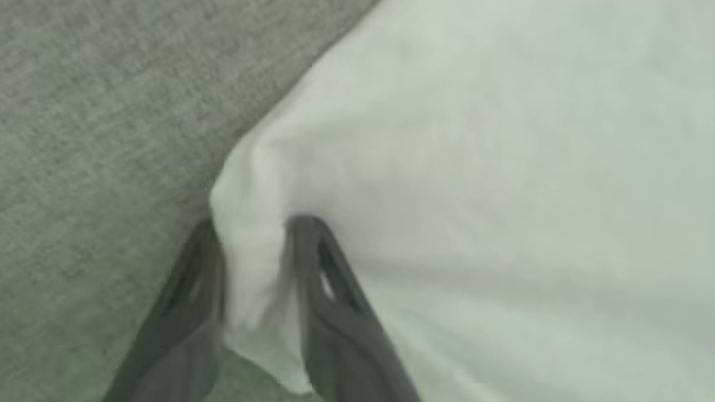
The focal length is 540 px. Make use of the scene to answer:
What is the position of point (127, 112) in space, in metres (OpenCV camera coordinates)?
(-0.034, -0.014, 0.076)

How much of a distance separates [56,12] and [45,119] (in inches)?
0.63

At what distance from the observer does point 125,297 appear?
0.084m

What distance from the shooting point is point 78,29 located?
0.234 ft

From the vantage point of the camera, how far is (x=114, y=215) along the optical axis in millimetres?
80

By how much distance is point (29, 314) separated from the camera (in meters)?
0.082

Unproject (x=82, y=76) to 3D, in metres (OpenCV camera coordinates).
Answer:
(-0.040, -0.019, 0.073)

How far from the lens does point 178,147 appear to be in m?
0.079

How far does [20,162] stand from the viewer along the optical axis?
0.075m

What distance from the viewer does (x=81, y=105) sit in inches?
2.92

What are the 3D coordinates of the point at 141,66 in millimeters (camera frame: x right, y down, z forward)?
(-32, -20, 75)

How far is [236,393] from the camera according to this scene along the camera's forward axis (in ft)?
0.313

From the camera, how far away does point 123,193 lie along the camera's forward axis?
0.079 metres
